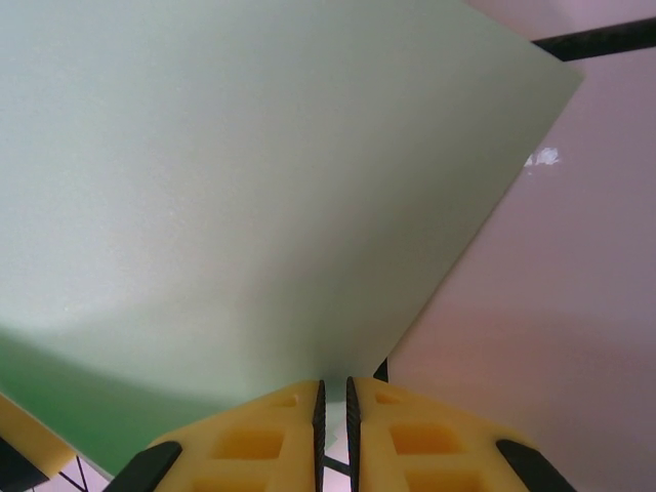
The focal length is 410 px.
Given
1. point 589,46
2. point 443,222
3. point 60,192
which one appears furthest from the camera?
point 60,192

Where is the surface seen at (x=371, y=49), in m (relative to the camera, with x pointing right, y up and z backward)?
(0.009, 0.040, -0.080)

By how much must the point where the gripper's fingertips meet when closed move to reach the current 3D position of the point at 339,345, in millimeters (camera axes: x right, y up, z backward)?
(1, 10, -10)

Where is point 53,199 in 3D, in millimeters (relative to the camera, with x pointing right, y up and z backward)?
(-96, 18, -140)

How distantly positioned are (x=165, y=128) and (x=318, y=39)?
0.173ft

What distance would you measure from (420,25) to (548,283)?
5.3cm

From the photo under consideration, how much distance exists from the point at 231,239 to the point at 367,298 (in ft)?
0.136

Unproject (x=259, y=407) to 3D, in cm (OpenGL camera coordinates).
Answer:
(-1.3, -2.9, -7.5)

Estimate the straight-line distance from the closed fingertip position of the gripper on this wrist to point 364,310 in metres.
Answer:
0.022

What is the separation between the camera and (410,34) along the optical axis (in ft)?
0.249

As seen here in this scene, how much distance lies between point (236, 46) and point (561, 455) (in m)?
0.112

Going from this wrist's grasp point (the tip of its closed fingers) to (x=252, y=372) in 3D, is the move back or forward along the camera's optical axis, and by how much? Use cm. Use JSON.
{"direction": "forward", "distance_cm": 2.6}

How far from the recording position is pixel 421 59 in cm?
7.7

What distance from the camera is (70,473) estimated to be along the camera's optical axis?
24.9 centimetres

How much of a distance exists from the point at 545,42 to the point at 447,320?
0.053 metres

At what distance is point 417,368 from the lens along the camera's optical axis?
0.092m

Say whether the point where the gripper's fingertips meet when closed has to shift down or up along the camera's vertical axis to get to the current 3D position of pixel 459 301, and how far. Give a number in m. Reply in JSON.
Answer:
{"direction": "up", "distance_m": 0.024}

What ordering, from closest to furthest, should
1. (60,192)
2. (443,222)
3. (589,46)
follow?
(589,46), (443,222), (60,192)

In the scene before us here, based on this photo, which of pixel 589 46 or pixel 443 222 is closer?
pixel 589 46

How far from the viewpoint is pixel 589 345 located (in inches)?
2.82

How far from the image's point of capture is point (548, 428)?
7.9 cm

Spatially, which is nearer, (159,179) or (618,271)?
(618,271)

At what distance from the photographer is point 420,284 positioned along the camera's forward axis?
8.7 centimetres

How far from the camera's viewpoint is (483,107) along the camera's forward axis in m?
0.073

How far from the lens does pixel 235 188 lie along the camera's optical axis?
106mm

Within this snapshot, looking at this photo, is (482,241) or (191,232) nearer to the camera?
(482,241)

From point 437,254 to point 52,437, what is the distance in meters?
0.162
